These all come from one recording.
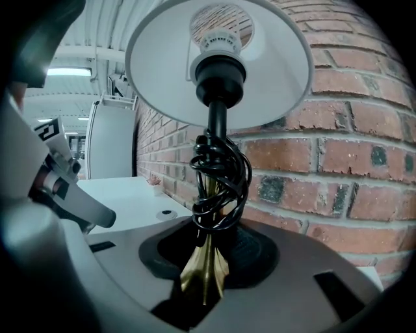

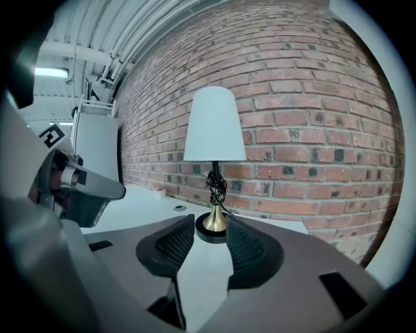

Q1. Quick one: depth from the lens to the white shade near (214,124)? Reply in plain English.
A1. 188 mm or so.

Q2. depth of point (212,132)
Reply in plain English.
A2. It's about 187 mm away.

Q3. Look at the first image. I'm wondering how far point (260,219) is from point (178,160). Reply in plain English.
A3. Close to 291 mm.

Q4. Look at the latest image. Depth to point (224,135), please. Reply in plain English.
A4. Approximately 188 mm.

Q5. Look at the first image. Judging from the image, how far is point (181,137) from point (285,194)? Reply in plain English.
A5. That's roughly 320 mm.

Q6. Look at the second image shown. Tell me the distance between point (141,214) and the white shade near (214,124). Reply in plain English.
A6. Just about 446 mm.

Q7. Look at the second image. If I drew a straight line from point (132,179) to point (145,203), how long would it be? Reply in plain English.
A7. Best guess: 587 mm.

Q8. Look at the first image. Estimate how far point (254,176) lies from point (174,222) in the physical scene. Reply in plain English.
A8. Around 139 mm.

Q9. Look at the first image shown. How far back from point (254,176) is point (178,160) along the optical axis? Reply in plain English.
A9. Around 173 mm, I think.

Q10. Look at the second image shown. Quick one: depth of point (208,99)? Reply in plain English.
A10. I'd say 190 mm.

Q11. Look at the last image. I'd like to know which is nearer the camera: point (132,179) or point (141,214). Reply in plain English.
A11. Point (141,214), by the look of it.

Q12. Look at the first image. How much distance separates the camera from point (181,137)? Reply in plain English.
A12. I'd estimate 320 mm.

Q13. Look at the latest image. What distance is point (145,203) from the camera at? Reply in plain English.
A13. 452 mm, roughly.

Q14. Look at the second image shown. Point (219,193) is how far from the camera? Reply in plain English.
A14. 254 mm or so.

